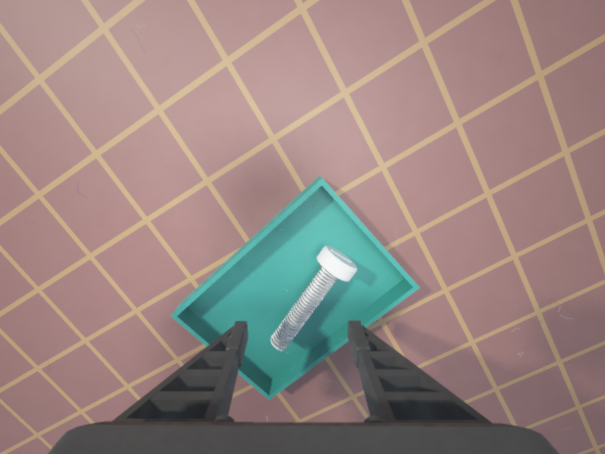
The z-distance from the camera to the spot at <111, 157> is 125 mm.
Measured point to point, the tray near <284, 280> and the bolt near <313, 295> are 20 mm apart.
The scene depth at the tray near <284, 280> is 142 mm.
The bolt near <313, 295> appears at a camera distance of 130 mm.
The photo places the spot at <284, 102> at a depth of 122 mm.
